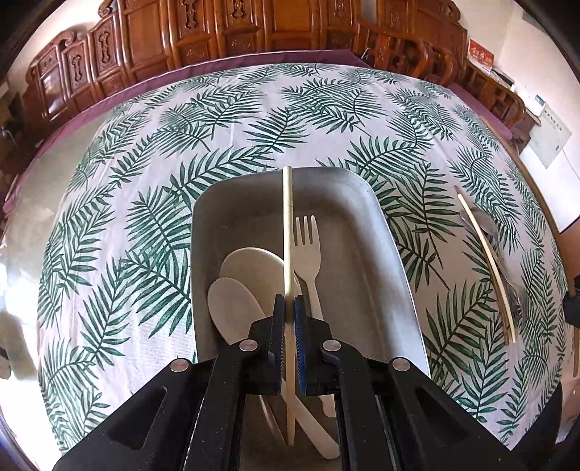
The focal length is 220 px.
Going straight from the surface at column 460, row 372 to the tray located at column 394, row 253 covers 5.6 inches.
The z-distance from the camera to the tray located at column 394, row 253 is 4.9 inches.
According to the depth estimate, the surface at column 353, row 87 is 13.1 inches from the camera.
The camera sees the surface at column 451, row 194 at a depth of 8.7 inches.
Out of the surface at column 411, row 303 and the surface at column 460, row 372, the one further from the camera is the surface at column 460, row 372.
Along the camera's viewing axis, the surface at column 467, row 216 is 7.8 inches out.
